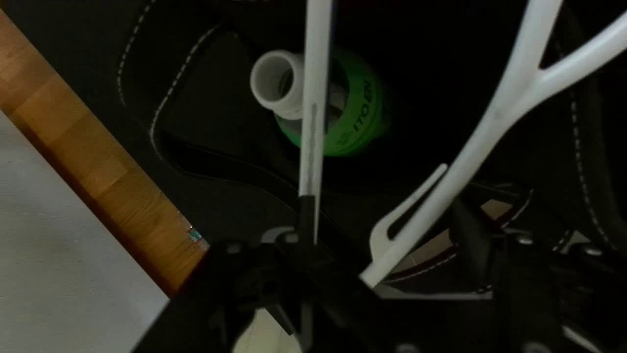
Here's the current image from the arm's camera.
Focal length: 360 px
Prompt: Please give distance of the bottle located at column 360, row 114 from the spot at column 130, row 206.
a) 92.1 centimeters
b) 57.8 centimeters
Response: a)

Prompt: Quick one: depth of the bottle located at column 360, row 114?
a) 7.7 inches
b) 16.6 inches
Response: a)

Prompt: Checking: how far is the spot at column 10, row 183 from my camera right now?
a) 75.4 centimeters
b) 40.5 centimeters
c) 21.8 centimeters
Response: a)

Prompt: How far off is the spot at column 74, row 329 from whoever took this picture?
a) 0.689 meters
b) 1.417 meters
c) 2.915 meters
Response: a)

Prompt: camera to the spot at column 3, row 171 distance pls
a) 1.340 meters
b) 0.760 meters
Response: b)

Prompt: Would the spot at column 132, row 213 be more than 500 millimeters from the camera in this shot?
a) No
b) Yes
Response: b)

